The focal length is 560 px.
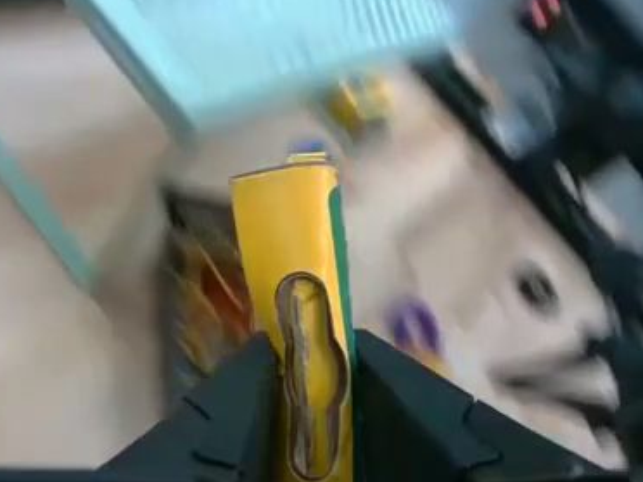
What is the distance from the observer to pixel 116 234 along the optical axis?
355 mm

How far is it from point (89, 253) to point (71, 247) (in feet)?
0.036

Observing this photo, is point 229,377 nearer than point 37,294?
Yes

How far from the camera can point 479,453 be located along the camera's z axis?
0.207 feet

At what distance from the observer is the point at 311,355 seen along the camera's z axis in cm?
8.9

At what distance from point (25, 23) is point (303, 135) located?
253mm

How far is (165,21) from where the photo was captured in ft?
0.813

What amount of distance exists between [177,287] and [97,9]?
0.551ft

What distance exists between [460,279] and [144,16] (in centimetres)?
39.9

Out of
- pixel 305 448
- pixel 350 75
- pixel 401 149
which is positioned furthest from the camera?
pixel 401 149

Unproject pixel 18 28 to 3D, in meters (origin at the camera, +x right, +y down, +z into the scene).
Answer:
(-0.227, -0.160, 0.397)

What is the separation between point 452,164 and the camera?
66.7 cm

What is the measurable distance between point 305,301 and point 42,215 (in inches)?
11.55

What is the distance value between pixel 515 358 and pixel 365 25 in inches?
13.17

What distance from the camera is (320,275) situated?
9.1cm

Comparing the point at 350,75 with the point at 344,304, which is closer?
the point at 344,304

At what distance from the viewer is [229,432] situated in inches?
2.52

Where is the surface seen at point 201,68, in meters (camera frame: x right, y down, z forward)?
(-0.053, -0.076, 0.244)

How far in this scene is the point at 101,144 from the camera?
385 millimetres

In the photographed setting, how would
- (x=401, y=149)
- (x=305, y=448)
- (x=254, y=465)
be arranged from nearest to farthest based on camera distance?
(x=254, y=465)
(x=305, y=448)
(x=401, y=149)

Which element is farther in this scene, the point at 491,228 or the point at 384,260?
the point at 491,228

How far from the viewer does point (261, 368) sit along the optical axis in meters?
0.085

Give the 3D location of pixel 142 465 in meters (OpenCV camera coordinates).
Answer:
(-0.018, 0.023, 0.055)
